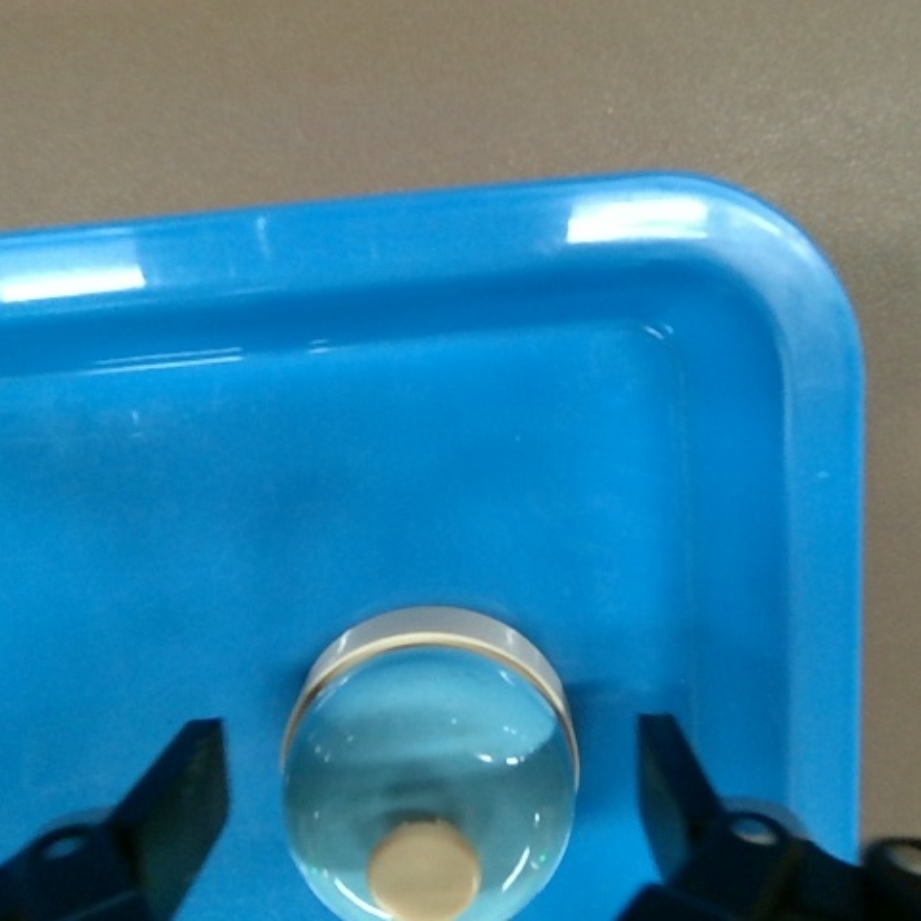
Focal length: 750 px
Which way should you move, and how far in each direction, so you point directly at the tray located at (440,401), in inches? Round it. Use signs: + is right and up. [0, 3]
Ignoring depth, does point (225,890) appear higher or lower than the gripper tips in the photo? lower
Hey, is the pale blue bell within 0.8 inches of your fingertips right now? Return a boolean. false
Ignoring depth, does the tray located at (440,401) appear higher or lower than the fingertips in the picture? higher
